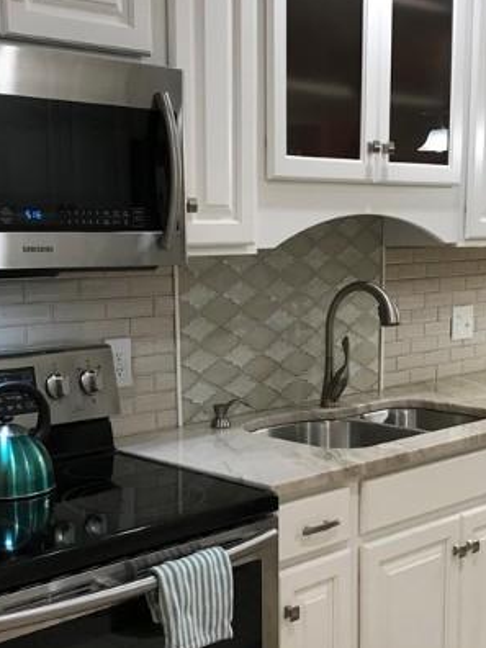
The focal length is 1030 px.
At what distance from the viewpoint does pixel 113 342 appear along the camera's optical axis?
2587 mm

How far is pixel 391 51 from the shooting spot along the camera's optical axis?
2.84 meters

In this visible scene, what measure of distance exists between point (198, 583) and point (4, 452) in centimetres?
47

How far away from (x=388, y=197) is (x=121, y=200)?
37.5 inches

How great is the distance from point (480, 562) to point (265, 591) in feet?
2.86

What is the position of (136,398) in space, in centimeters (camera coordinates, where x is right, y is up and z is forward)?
(-27, -19, 265)

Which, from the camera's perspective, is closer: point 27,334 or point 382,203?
point 27,334

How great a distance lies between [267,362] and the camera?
2.98 meters

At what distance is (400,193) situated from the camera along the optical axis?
2.93 metres

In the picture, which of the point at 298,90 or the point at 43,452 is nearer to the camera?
the point at 43,452

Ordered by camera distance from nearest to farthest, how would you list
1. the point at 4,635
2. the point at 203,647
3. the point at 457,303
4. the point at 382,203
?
the point at 4,635, the point at 203,647, the point at 382,203, the point at 457,303

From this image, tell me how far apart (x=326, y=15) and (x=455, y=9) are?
1.79 ft

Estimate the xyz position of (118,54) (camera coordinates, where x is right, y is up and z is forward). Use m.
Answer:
(-0.26, 0.56, 2.26)

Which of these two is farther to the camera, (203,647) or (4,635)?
(203,647)

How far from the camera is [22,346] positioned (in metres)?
2.39

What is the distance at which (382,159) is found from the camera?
2.82m

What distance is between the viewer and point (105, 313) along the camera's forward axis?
8.44 ft

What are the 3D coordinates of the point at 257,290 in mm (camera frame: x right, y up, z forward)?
(42, 93, 2945)

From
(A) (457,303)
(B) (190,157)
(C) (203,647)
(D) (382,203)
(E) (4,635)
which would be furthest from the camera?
(A) (457,303)

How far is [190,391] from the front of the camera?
9.10ft

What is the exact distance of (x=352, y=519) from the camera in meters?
2.36

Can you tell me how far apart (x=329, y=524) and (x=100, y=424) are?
0.61m

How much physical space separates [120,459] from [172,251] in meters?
0.51
